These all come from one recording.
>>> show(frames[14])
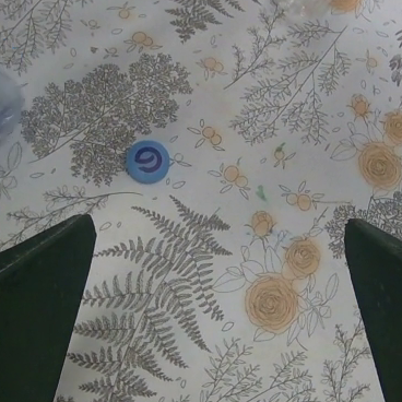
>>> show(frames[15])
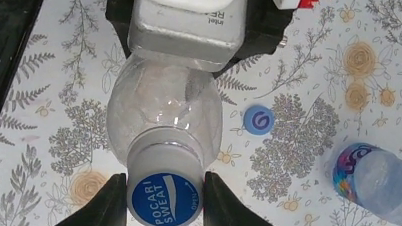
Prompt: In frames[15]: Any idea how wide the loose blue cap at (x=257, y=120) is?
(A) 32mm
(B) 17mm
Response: A

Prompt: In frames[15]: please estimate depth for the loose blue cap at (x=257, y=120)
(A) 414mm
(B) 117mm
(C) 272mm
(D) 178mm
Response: A

